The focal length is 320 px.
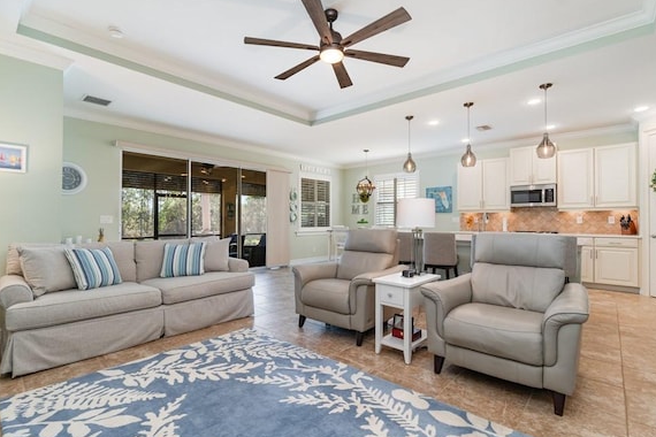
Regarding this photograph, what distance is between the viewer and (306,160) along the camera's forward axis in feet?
27.2

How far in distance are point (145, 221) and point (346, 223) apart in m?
5.30

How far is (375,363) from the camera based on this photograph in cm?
255

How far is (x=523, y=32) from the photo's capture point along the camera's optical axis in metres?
3.01

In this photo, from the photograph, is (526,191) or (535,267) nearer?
(535,267)

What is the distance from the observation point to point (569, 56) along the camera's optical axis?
307cm

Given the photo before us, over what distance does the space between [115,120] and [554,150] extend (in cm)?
623

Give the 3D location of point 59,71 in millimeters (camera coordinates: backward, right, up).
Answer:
(-3322, -2753, 1504)

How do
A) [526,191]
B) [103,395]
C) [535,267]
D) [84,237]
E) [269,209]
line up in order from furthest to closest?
[269,209] → [526,191] → [84,237] → [535,267] → [103,395]

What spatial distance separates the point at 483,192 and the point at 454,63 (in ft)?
11.5

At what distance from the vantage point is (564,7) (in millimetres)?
2651

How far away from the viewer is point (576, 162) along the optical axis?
5.47 metres

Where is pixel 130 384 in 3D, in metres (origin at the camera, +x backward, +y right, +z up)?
(-2.22, -1.36, -1.14)

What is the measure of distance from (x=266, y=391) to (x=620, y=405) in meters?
2.22

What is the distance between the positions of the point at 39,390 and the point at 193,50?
3.21 metres

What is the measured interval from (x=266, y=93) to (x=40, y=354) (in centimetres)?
372

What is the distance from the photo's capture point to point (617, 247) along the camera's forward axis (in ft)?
16.3

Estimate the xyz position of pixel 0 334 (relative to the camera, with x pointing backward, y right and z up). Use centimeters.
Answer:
(-295, -298, -105)

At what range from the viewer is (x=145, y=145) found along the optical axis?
17.8 feet

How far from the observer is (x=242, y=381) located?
2270 millimetres

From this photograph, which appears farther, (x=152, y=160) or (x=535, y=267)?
(x=152, y=160)

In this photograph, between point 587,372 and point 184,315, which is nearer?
point 587,372

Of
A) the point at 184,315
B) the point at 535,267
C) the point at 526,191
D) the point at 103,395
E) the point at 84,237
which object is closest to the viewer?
the point at 103,395
